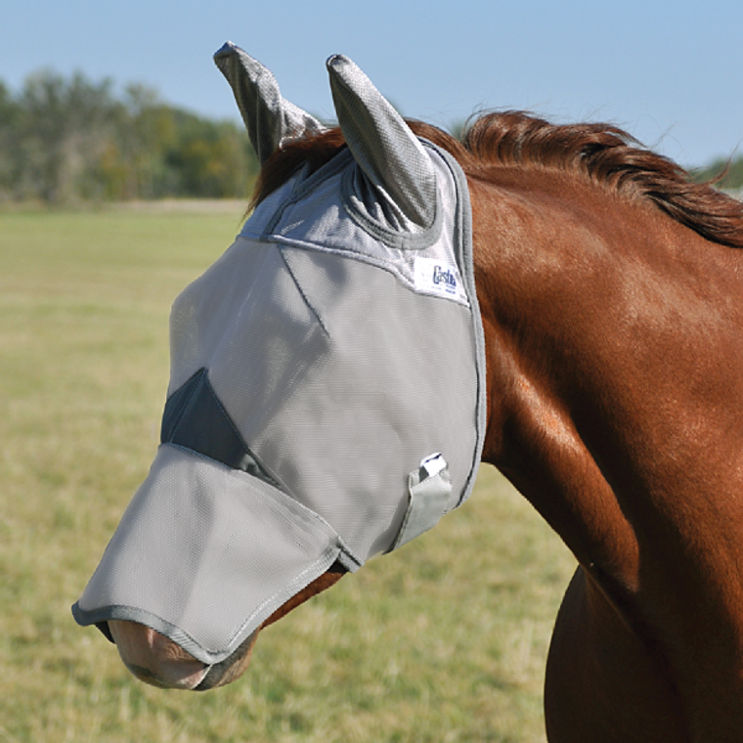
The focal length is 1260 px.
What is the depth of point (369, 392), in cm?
126.3
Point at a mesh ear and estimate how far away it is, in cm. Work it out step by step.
Pixel: (382, 143)
Edge pixels: (331, 57), (431, 223)
Apparent span = sqrt((431 - 331)**2 + (223 - 57)**2) = 194 px
Physical span ~ 19.2 cm
Distance = focal length * physical span / apparent span = 1260 * 19.2 / 194 = 124.7 cm
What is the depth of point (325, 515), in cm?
129.1
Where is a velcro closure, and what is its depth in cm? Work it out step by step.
Pixel: (425, 499)
Edge pixels: (390, 551), (442, 457)
Apparent span = sqrt((442 - 390)**2 + (551 - 457)**2) = 107 px
Physical span ~ 11.4 cm
Distance = focal length * physical span / apparent span = 1260 * 11.4 / 107 = 134.2 cm
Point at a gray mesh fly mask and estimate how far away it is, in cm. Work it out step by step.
Pixel: (308, 381)
Edge pixels: (200, 660), (406, 127)
Apparent span = sqrt((406 - 200)**2 + (660 - 127)**2) = 571 px
Physical span ~ 57.9 cm
Distance = focal length * physical span / apparent span = 1260 * 57.9 / 571 = 127.8 cm
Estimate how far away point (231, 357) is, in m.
1.268
